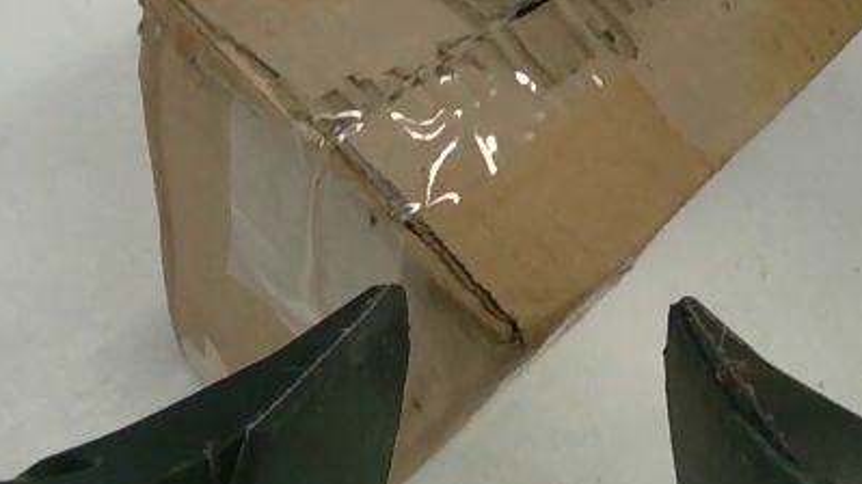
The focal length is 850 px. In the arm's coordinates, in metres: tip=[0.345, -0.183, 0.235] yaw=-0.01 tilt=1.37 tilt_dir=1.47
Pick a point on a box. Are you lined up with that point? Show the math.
Box: at (459, 70)
Spot straight below the gripper: (523, 319)
Offset right in the picture ≈ -0.016 m
Offset up in the picture ≈ 0.051 m
Picture right, in the arm's axes = (cos(yaw), sin(yaw)) = (cos(-0.01), sin(-0.01)) = (1.000, -0.010)
Picture up, in the arm's axes = (-sin(yaw), cos(yaw)) = (0.010, 1.000)
Move = offset right · picture right + offset up · picture up = -0.016 · (1.000, -0.010) + 0.051 · (0.010, 1.000) = (-0.015, 0.051) m
Target = tip + move = (0.345, -0.183) + (-0.015, 0.051) = (0.330, -0.132) m
Length of the move = √((-0.015)² + 0.051²) = 0.053 m
Lined up (within 0.02 m)? 0.053 ≥ 0.02, so no
